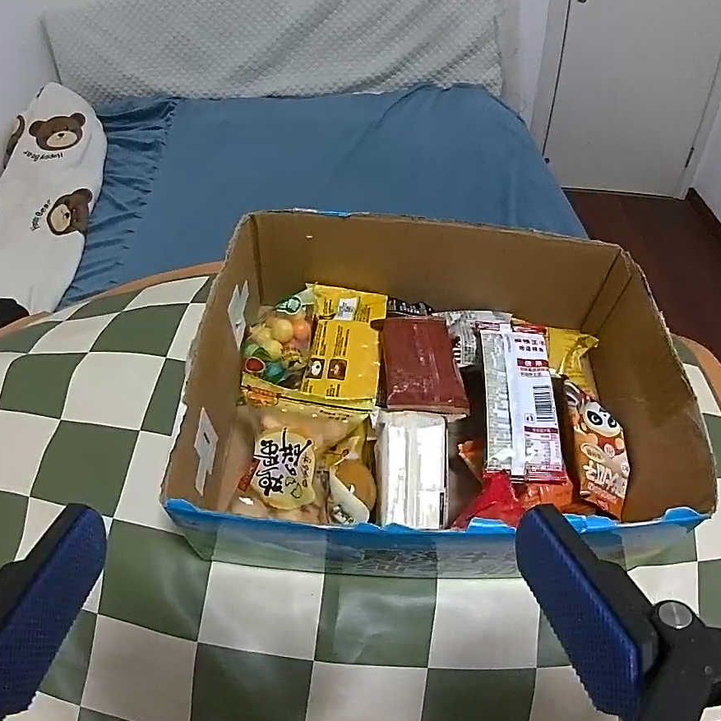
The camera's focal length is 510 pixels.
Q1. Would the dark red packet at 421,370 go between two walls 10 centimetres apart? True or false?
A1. True.

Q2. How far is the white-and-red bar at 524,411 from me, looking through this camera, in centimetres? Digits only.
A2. 34.3

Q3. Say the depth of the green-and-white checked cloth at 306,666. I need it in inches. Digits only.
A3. 11.7

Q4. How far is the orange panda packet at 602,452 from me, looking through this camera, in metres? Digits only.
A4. 0.334

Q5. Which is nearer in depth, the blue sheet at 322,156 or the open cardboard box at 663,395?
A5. open cardboard box

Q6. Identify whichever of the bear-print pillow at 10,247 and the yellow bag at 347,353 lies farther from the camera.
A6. bear-print pillow

